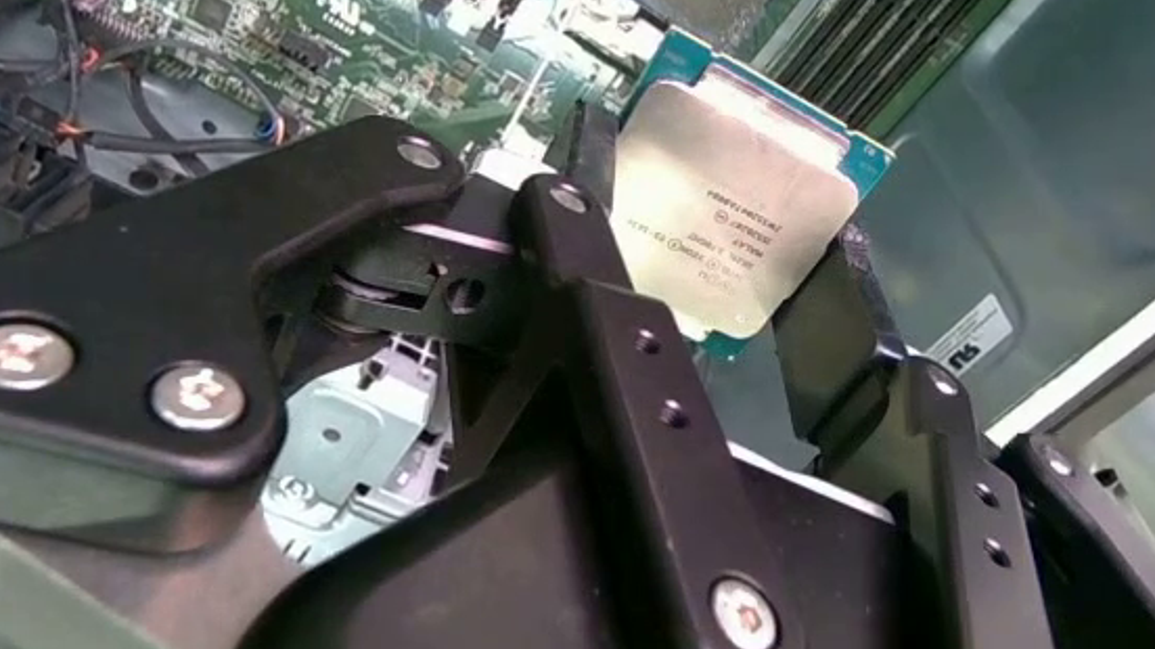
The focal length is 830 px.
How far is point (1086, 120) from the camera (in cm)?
21.9
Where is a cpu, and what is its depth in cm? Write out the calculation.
Pixel: (737, 208)
Opposite edges: (616, 140), (816, 258)
Span in the image = √((816 − 616)² + (258 − 140)²) = 232 px
Actual span ≈ 4.2 cm
Distance from the camera = focal length × actual span / span in the image = 830 × 4.2 / 232 = 15.0 cm
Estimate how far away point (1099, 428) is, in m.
0.176
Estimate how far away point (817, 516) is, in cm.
8.7
